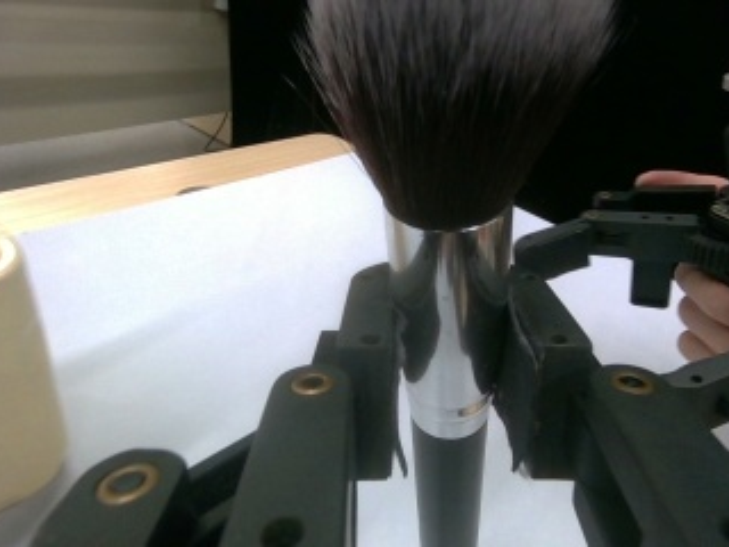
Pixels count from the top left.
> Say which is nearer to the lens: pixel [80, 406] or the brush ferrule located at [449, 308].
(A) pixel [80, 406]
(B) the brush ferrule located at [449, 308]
(B) the brush ferrule located at [449, 308]
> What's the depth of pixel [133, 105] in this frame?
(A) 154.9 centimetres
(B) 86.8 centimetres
(A) 154.9 centimetres
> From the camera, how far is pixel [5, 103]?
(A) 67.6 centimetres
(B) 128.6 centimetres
(B) 128.6 centimetres
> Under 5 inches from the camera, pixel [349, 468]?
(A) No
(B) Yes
(B) Yes
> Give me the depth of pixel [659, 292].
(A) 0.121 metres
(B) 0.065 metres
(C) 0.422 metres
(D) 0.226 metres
(D) 0.226 metres
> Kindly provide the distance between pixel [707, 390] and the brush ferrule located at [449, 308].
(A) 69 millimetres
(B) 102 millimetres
(B) 102 millimetres
